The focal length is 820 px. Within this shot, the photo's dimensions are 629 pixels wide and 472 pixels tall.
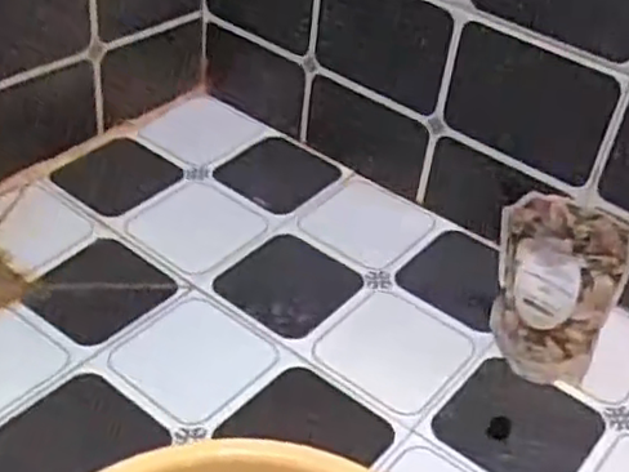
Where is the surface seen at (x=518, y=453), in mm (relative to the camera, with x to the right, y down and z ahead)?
(193, 206, 772)

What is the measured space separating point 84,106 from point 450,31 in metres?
0.497

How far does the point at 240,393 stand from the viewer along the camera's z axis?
2.655 feet

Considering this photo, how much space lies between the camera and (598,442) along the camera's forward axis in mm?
781

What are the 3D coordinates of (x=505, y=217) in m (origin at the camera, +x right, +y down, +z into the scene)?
(0.187, -0.018, 0.797)

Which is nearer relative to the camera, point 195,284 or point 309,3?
point 195,284

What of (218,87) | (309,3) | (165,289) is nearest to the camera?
(165,289)

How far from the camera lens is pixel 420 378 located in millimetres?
837

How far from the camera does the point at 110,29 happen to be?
107.4 cm

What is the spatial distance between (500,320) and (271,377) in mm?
244

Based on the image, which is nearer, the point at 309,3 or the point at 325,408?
the point at 325,408

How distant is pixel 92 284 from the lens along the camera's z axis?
91.7 cm

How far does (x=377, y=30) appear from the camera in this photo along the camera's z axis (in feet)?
3.221

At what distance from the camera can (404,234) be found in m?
1.003

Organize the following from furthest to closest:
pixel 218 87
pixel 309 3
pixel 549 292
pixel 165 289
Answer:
pixel 218 87 → pixel 309 3 → pixel 165 289 → pixel 549 292

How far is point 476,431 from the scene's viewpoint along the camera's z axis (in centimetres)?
78.4

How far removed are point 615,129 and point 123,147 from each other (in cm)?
63.3

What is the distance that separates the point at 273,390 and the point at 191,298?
0.481 feet

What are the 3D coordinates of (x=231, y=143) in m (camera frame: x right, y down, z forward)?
(-0.119, -0.132, 1.168)

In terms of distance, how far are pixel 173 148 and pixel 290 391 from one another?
462 mm

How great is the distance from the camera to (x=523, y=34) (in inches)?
33.73

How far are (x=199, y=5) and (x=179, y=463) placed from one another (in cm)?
71.7

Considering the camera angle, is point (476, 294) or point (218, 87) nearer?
point (476, 294)
